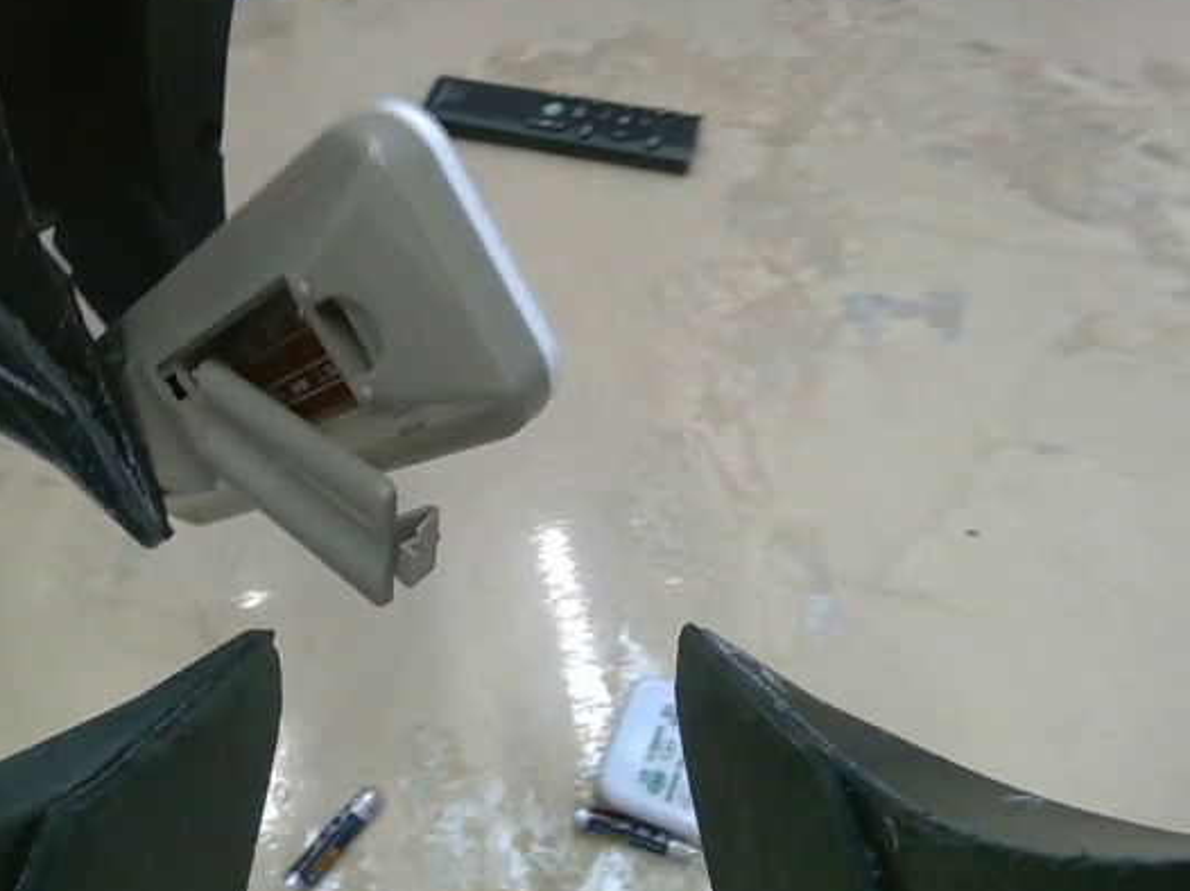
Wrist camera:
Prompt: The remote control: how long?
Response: About 148 mm.

